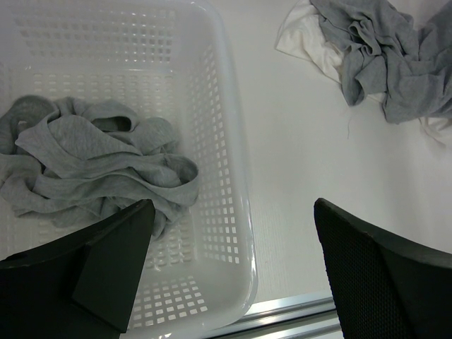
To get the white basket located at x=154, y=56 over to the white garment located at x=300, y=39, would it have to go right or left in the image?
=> right
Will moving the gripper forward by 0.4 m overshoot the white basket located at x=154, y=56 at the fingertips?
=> yep
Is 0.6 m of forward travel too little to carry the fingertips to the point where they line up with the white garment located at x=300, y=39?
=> nope
